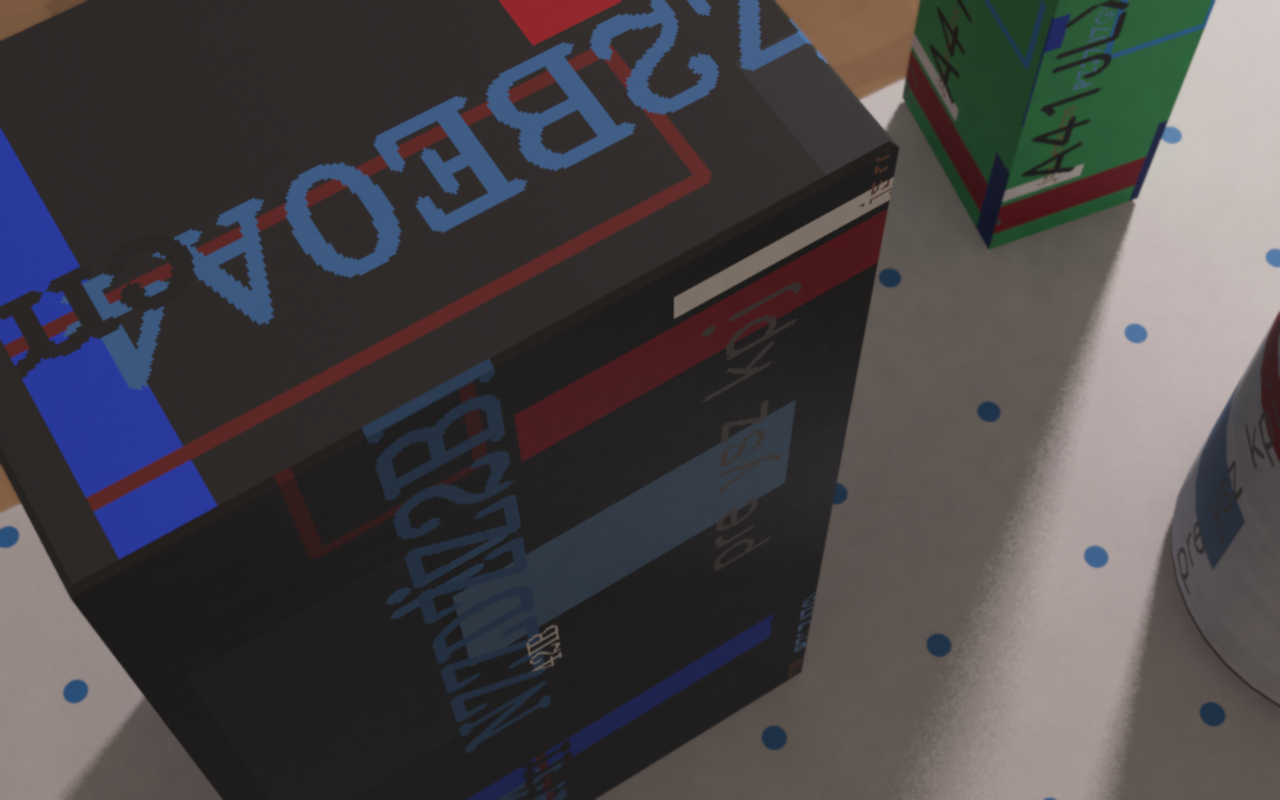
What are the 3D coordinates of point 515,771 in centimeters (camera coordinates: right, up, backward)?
(-1.9, -5.7, -28.7)

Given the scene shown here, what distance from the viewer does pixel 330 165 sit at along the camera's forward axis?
0.193 m

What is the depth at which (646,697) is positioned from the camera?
0.295 m

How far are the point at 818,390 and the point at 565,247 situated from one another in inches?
2.24

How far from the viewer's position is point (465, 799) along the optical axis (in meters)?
0.284

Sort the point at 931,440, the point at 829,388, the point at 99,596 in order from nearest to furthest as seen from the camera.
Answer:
1. the point at 99,596
2. the point at 829,388
3. the point at 931,440

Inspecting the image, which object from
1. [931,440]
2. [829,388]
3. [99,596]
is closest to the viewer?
[99,596]

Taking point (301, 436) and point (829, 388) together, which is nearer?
point (301, 436)

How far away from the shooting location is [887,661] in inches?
13.28

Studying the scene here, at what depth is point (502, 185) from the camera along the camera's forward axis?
191 millimetres

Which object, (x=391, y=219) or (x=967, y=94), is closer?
(x=391, y=219)

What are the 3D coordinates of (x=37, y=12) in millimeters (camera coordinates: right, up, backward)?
(-414, 266, -1290)

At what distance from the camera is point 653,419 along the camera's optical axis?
21.3 cm

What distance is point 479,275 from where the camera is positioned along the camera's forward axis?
186 mm

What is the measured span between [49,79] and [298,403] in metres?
0.049

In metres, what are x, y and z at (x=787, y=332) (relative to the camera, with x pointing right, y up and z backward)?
(0.017, 0.008, -0.215)

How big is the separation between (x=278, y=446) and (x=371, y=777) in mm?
89

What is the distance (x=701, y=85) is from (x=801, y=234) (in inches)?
0.74

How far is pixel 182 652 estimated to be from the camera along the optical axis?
0.193 m

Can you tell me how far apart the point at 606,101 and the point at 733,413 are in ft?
0.151

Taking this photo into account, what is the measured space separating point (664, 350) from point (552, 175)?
23 mm

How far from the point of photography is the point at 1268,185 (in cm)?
38.4
